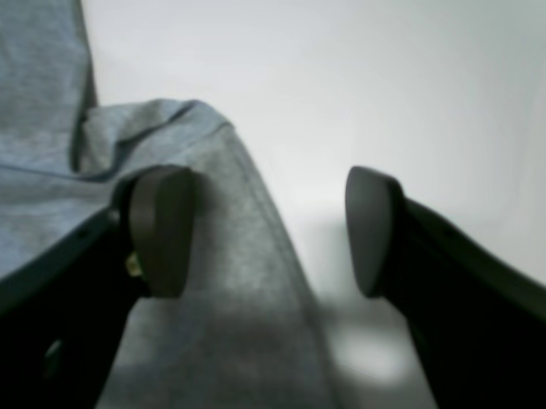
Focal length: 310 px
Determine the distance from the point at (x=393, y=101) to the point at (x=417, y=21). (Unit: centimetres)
About 4cm apart.
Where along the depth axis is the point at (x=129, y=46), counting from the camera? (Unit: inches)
Approximately 7in.
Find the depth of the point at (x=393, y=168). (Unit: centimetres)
14cm, roughly.
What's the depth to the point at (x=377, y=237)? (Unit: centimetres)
It's 9cm away.
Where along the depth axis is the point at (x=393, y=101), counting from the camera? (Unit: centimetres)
That's 15cm.
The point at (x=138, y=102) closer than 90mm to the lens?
no
